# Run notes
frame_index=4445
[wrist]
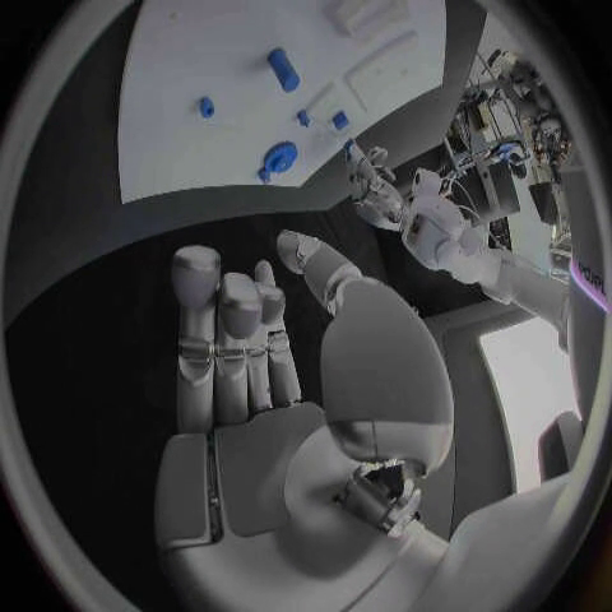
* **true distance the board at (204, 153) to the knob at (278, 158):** 11.8 centimeters
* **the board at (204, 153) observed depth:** 16.2 centimeters
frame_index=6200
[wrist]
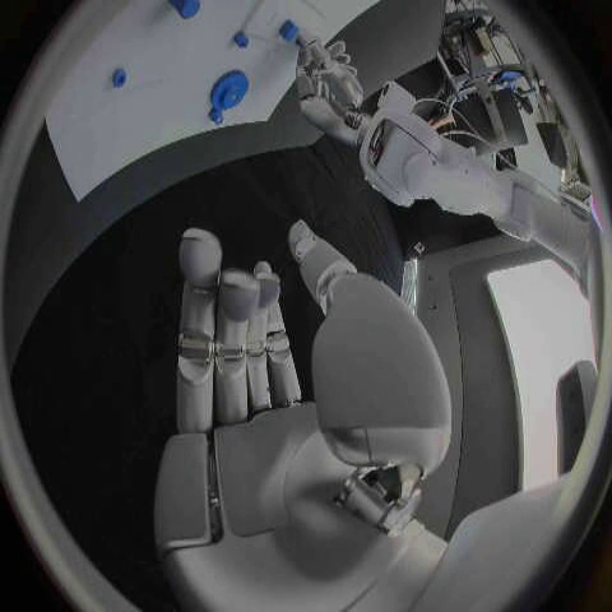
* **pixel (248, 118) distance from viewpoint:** 25.5 centimeters
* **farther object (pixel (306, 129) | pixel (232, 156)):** pixel (306, 129)
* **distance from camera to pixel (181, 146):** 20.1 centimeters
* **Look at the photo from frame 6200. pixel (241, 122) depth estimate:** 25.5 centimeters
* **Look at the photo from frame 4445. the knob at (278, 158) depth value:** 23.5 centimeters
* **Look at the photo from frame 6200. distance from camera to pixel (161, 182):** 23.1 centimeters
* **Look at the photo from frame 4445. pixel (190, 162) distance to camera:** 16.0 centimeters
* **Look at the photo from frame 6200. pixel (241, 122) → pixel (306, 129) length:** 32.3 centimeters
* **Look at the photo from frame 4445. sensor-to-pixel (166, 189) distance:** 17.0 centimeters
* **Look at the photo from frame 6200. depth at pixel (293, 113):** 34.3 centimeters
